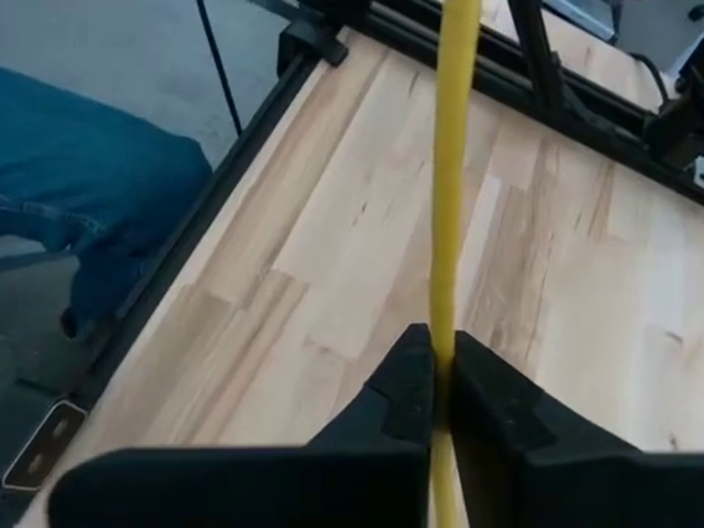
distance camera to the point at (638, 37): 76.2 inches.
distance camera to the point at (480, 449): 2.9 inches.
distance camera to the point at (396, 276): 14.7 inches.
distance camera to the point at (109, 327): 12.4 inches.
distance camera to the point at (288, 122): 16.3 inches.
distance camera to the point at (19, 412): 9.5 inches.
